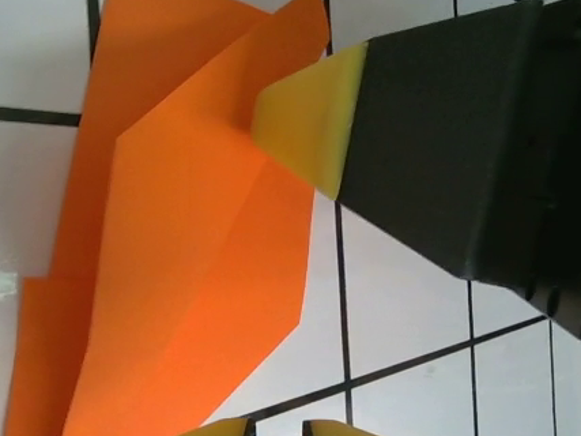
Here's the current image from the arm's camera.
What distance separates the point at (100, 70) from the camera, in cm? Round it. Spell it out. -> sixteen centimetres
Check: the point at (59, 130) nearer than 20 centimetres to camera? Return a boolean. -> true
I'd like the distance from the camera to the point at (457, 374). (in cm) Round it. Spell it out. -> twenty-eight centimetres
